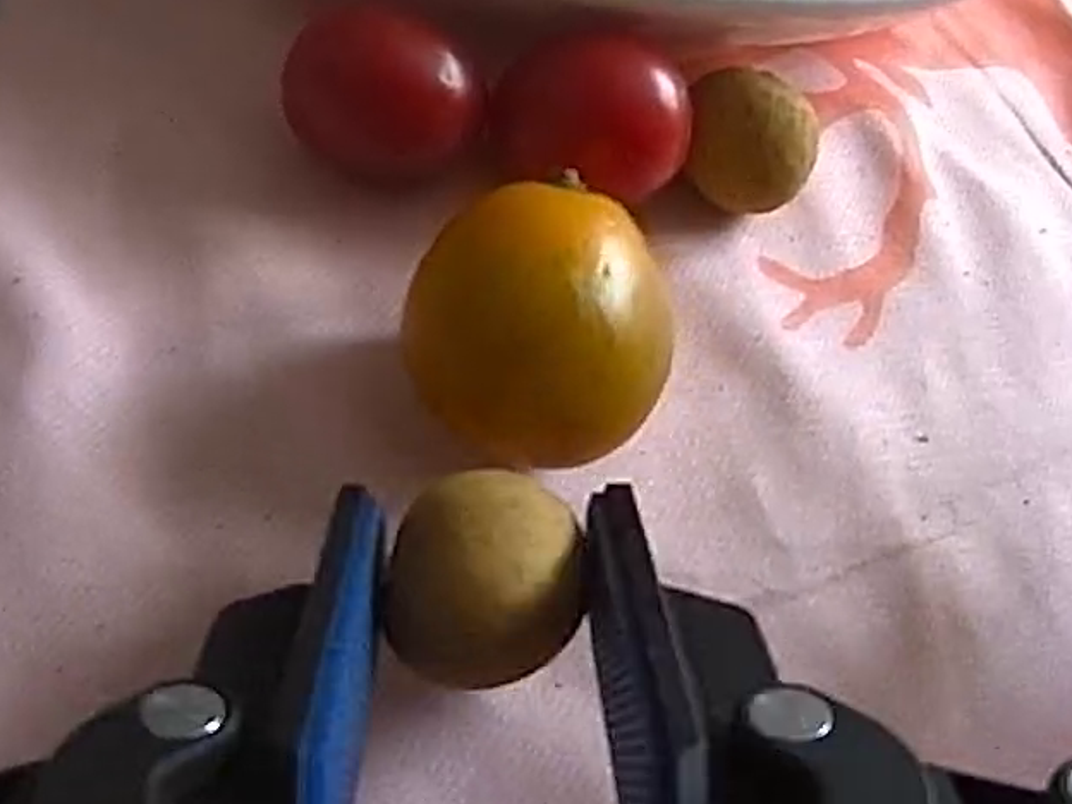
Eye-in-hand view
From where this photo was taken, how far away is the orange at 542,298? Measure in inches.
About 5.0 inches.
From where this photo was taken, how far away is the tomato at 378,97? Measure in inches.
About 6.2 inches.
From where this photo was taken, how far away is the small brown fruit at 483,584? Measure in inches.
About 4.3 inches.
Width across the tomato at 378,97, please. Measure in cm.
About 3.1 centimeters.
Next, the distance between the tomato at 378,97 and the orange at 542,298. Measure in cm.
About 4.9 centimeters.
